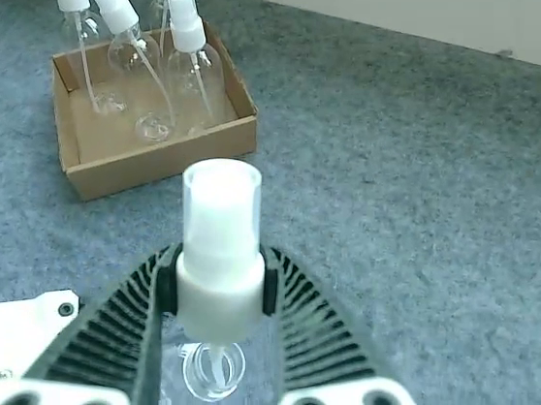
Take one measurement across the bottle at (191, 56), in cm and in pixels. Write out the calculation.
Real span ≈ 3.8 cm
Edge pixels: (166, 62), (217, 52)
Span in pixels = √((217 - 166)² + (62 - 52)²) = 52 px
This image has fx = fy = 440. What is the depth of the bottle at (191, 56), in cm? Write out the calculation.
Depth = focal length × real span / span in pixels = 440 × 3.8 / 52 = 32.2 cm
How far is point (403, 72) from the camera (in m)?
0.432
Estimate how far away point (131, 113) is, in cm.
41.9
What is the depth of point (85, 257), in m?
0.328
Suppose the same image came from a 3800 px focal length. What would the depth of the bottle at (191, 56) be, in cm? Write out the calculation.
Depth = focal length × real span / span in pixels = 3800 × 3.8 / 52 = 277.7 cm
